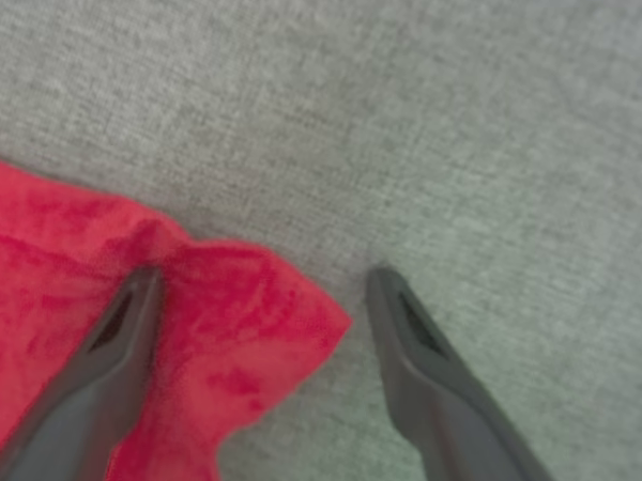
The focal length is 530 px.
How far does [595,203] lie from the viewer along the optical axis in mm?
105

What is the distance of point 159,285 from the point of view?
0.090 metres

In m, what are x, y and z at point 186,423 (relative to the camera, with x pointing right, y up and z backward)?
(-0.025, -0.034, -0.094)

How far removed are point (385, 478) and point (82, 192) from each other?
0.081m

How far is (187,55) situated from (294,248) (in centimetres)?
3.8

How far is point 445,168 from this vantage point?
0.098 m

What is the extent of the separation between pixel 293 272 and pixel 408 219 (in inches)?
0.91

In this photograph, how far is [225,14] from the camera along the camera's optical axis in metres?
0.085

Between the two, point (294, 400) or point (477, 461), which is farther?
point (294, 400)

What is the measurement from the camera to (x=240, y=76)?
3.42 inches

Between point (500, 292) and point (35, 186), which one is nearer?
point (35, 186)

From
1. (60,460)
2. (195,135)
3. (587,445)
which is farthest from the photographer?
(587,445)

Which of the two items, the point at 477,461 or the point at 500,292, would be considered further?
the point at 500,292

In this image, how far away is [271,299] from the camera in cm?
9.2

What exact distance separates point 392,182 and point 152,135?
43mm

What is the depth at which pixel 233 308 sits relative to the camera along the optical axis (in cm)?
9.2

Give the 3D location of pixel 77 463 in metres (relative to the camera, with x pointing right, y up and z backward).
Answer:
(-0.032, -0.029, -0.064)

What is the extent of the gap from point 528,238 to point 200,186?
0.062m

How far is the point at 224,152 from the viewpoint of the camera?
88 mm

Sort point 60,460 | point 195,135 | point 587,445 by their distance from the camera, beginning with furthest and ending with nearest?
point 587,445
point 195,135
point 60,460

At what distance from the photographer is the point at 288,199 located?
0.302ft

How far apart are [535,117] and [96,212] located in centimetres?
8.0

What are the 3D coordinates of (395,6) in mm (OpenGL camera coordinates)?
(12, 40, -91)
